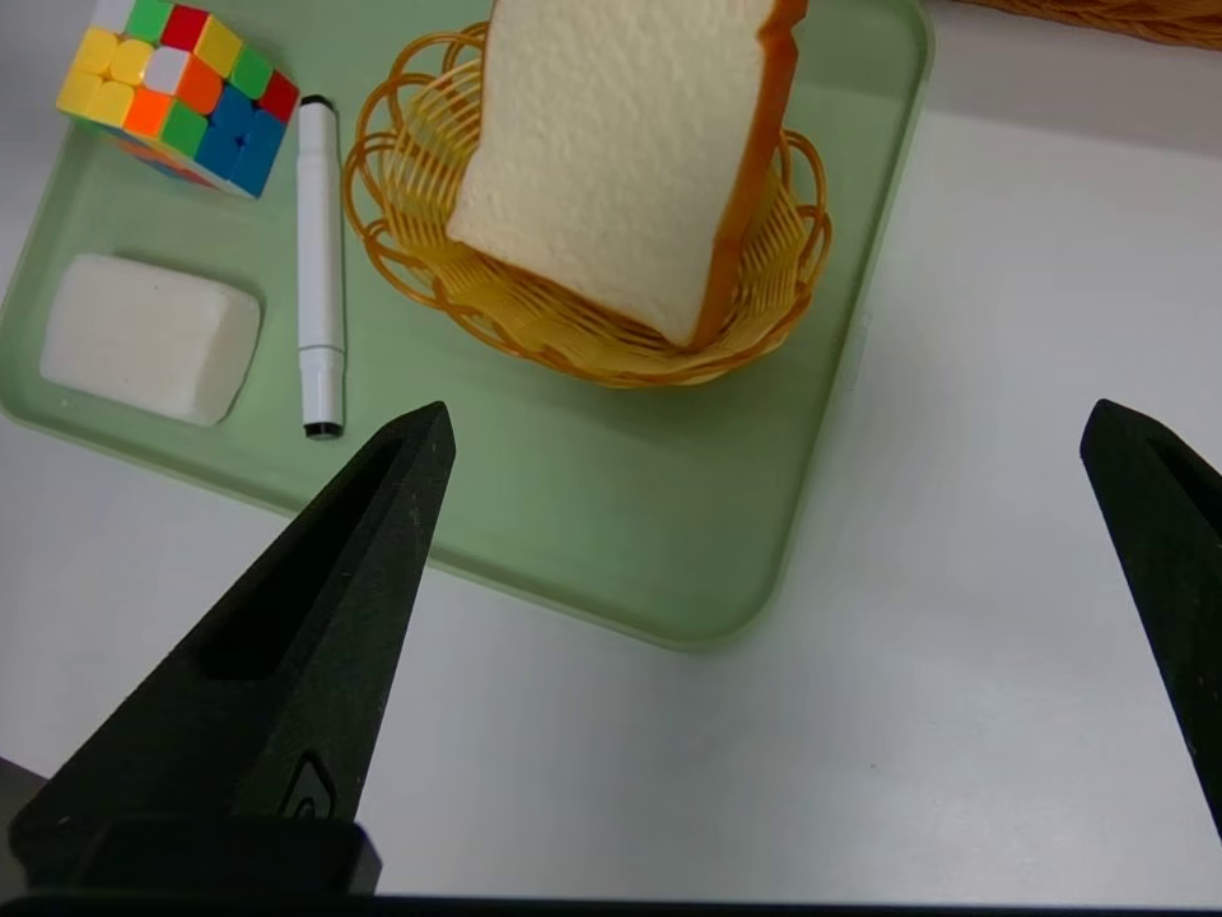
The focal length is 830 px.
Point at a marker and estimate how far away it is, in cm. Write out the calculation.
Position in the image: (322, 358)
Edges: (316, 96), (323, 438)
Size in pixels = sqrt((323 - 316)^2 + (438 - 96)^2) = 342 px
Real size: about 15.2 cm
Depth = focal length * real size / size in pixels = 830 * 15.2 / 342 = 36.9 cm
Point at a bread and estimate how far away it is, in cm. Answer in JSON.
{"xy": [633, 84], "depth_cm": 26.3}
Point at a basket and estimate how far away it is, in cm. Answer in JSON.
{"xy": [514, 310], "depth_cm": 30.1}
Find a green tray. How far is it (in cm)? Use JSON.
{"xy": [621, 501], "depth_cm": 31.8}
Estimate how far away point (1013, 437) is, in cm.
29.4
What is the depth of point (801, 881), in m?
0.287
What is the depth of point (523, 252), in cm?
29.8
